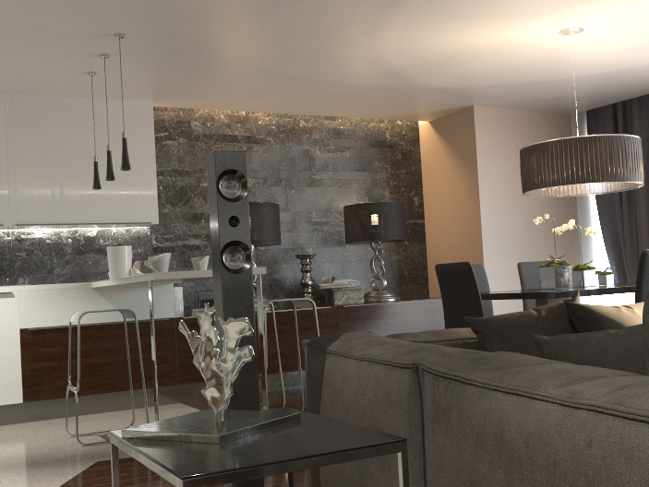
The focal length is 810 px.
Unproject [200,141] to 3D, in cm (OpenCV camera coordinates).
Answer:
(-112, -93, 748)

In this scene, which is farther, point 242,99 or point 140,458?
point 242,99

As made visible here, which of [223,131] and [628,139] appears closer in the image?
[628,139]

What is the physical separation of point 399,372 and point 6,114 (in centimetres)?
532

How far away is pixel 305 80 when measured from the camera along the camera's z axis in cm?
647

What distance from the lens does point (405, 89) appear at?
6.89 meters

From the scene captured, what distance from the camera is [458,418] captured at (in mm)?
1646

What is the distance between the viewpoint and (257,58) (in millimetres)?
5793

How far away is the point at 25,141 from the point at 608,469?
6.10 m

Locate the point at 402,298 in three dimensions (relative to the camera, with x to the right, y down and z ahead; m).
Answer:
(0.80, 0.56, 8.29)

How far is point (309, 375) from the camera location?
2.77m

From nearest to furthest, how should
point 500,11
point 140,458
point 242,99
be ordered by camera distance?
point 140,458 → point 500,11 → point 242,99

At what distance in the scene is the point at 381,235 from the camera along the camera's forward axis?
7540 millimetres

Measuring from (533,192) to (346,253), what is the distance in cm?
291

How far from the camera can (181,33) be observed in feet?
17.0

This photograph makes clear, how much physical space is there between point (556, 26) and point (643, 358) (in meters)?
4.21

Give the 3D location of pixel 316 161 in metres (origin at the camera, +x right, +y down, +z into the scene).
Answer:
(-0.08, -0.80, 7.97)

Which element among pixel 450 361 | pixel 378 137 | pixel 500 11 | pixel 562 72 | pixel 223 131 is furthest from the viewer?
pixel 378 137

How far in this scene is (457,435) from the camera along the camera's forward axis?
1.64 meters

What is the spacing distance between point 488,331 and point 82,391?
426cm

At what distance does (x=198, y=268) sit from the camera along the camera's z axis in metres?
5.22

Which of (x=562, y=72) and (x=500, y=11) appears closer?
(x=500, y=11)

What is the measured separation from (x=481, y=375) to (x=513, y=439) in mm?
230
